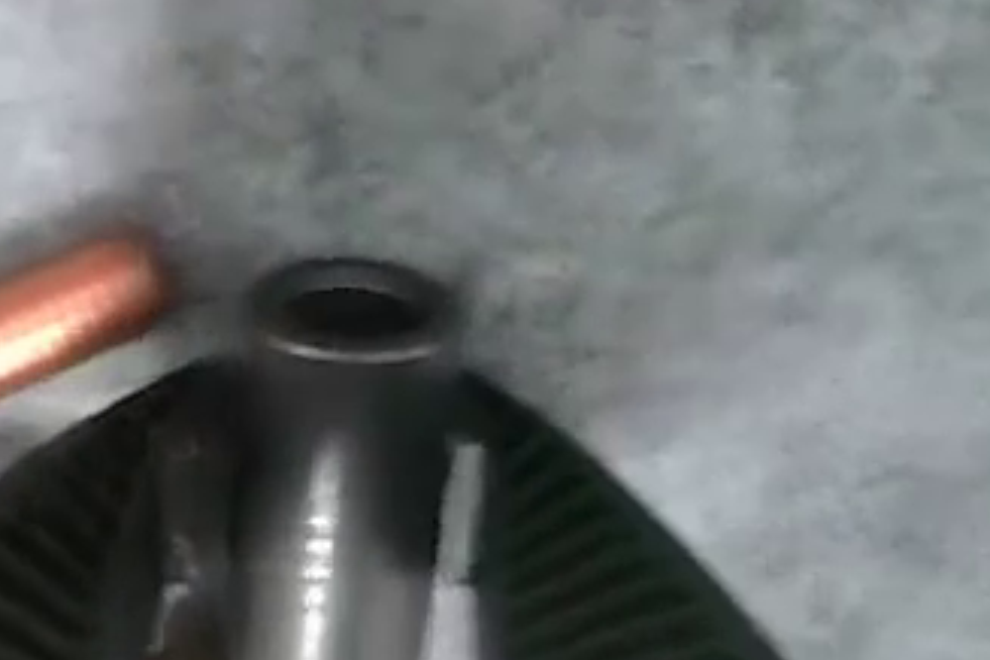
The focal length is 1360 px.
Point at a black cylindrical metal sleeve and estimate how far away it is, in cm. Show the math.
Pixel: (349, 413)
Edge pixels: (234, 477), (439, 498)
Span in pixels = sqrt((439 - 234)^2 + (498 - 477)^2) = 206 px
Physical span: about 1.6 cm
Distance from the camera = focal length * physical span / span in pixels = 1360 * 1.6 / 206 = 10.6 cm
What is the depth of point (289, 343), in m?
0.098
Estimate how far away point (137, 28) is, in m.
0.104
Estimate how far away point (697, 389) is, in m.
0.113
